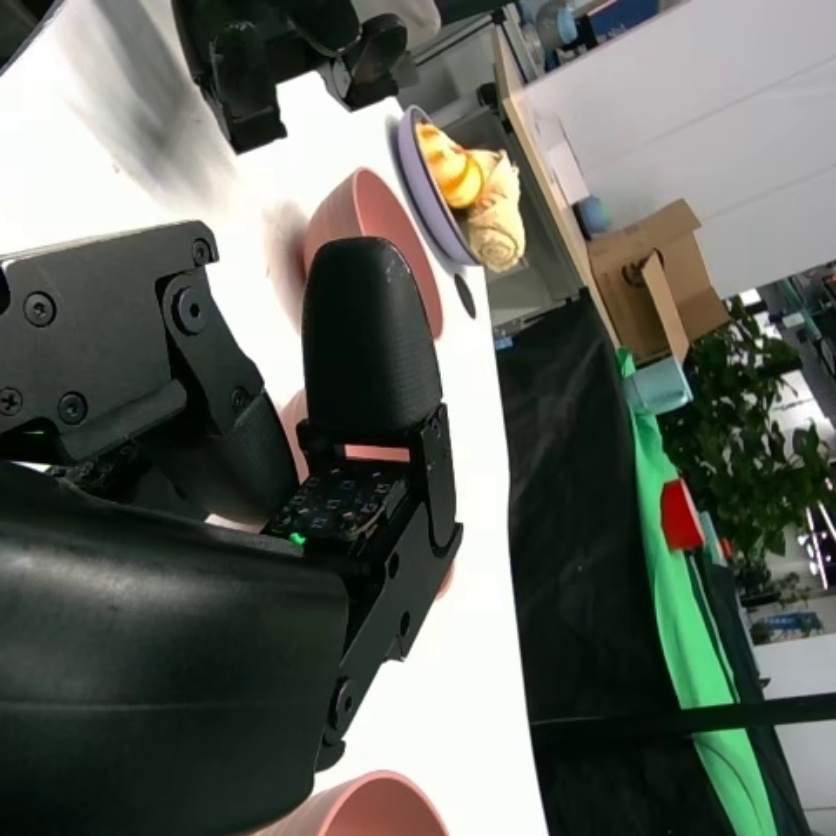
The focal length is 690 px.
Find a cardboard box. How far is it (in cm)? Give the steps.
Pixel: (657, 291)
Opposite edges: (635, 223), (685, 353)
Size in the image = sqrt((685 - 635)^2 + (353 - 223)^2) = 139 px
Physical size ≈ 37.3 cm
Distance = focal length * physical size / size in the image = 690 * 37.3 / 139 = 185.2 cm
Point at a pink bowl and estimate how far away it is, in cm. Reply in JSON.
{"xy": [350, 218], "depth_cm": 38.2}
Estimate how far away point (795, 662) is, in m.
1.558
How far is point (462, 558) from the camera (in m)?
0.526
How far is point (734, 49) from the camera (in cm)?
168.7
